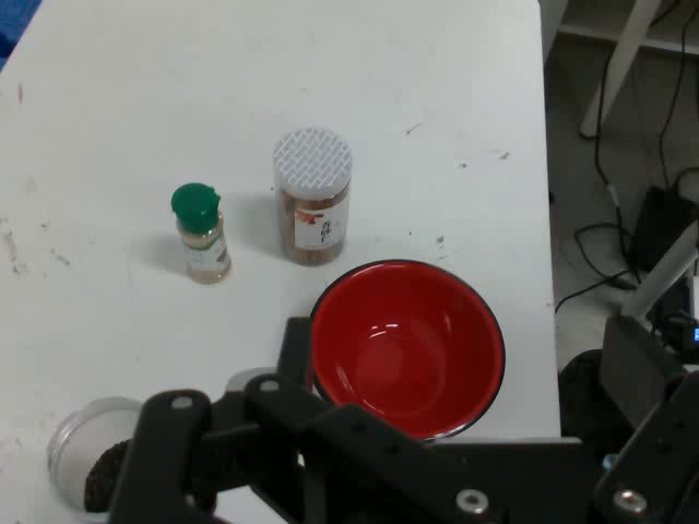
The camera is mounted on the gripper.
Q1. How far is the brown spice jar at (312, 197) from where the picture was taken, in cm? Roughly is fine.
A1. 52

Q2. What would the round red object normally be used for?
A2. Holding or serving food

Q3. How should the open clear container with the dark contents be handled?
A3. Keep it upright and move it gently so the contents don't spill out.

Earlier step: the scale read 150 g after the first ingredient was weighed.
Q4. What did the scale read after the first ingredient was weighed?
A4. 150 g

Q5. Estimate how far from the lens the spot at pixel (141, 359) is. [cm] Roughly is fine.
A5. 55

Q6. So how far away from us is the small green-capped bottle at (201, 231) in this picture, in cm? Roughly is fine.
A6. 52

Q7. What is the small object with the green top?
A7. It is a small bottle with a green cap and a label, probably holding a seasoning.

